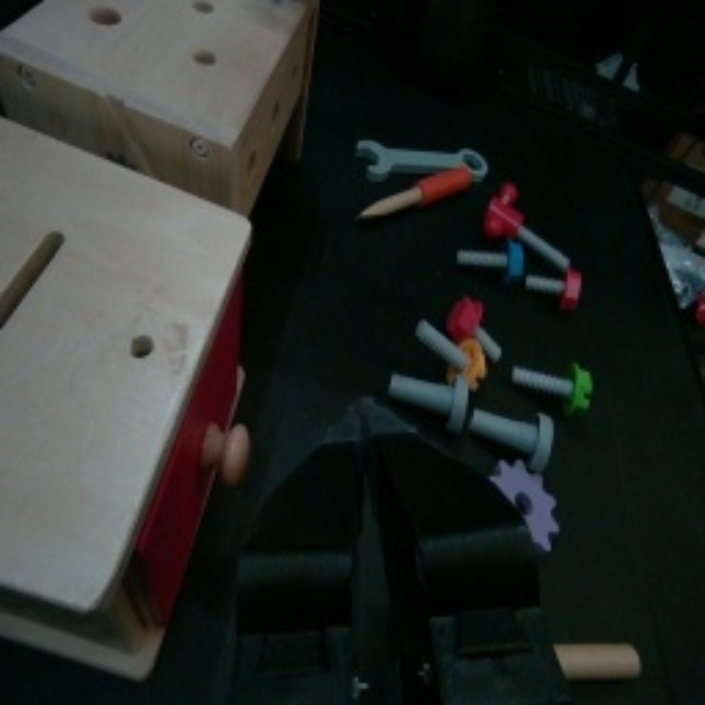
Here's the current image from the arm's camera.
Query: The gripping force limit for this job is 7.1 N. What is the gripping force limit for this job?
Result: 7.1 N
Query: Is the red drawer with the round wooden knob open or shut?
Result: It looks shut.
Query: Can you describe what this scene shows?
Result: Toy tools and colorful bolts are scattered on a dark surface, along with a purple gear. Light wooden furniture-like pieces with holes stand on the left, and a black gripper reaches in from the bottom.
Query: Which is nearest the camera out of the red-fronted box near x=114, y=386 and the wrench near x=419, y=161?
Result: the red-fronted box
